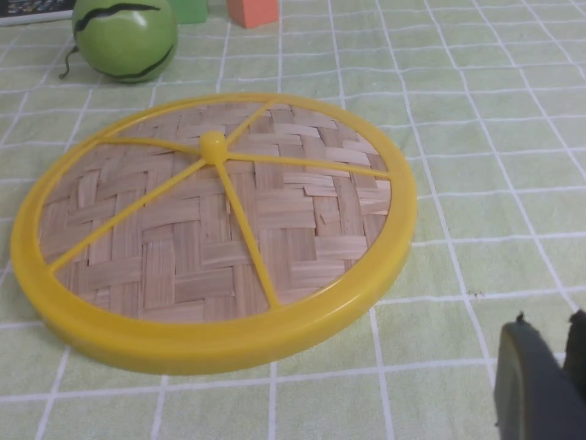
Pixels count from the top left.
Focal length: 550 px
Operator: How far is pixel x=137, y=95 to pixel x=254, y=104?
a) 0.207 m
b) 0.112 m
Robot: b)
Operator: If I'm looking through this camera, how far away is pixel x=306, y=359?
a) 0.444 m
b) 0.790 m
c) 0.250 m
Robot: c)
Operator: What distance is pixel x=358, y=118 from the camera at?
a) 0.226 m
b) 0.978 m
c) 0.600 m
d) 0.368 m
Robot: d)
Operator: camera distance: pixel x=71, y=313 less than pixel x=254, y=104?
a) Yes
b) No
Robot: a)
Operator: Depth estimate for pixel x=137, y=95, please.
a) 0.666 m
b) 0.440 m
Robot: b)
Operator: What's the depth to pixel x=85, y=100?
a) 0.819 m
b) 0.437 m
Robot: b)
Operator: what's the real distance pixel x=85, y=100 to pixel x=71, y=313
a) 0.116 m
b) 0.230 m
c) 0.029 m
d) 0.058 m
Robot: b)
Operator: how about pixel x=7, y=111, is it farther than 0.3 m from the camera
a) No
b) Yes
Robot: b)
